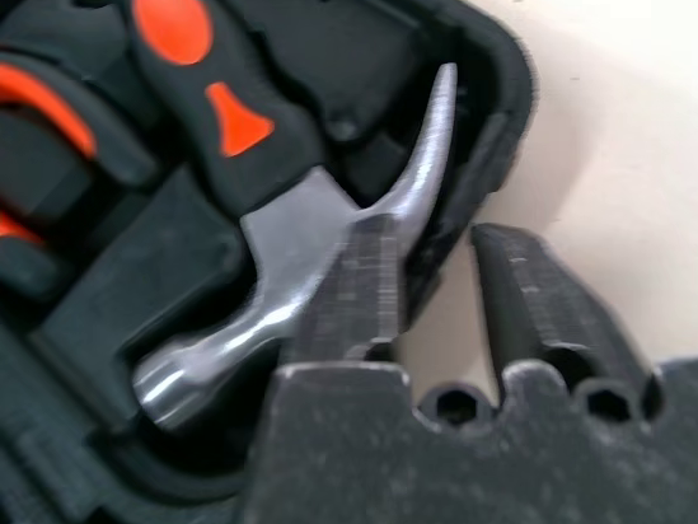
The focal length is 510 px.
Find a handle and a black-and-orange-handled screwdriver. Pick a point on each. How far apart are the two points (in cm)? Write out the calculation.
Handle: at (256, 143), depth ≈ 12.9 cm
Black-and-orange-handled screwdriver: at (32, 272), depth ≈ 12.0 cm
Gap in the image plane ≈ 6.1 cm
Depth gap = 12.9 - 12.0 = 0.9 cm
Straight-line distance = √(gap in the image plane² + depth gap²) = √(6.1² + 0.9²) = 6.2 cm
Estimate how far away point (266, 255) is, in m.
0.117
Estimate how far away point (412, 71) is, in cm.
13.5
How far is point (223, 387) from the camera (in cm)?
11.0
